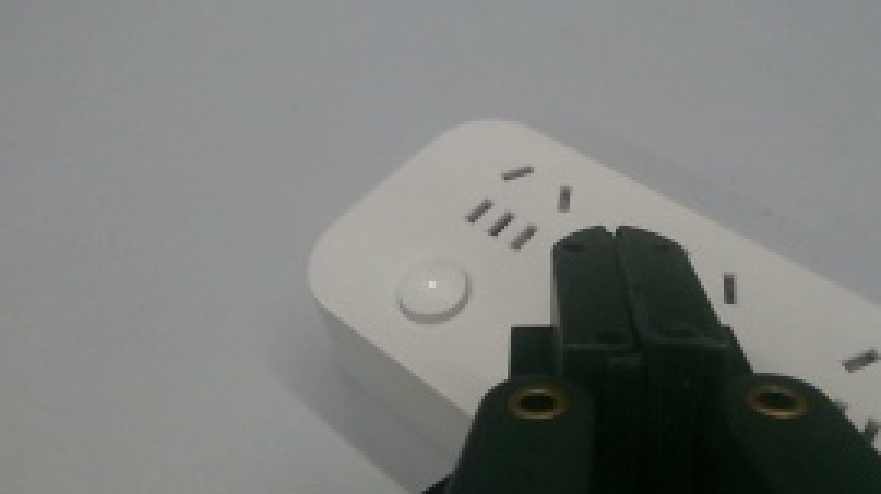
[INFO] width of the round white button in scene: 0.014 m
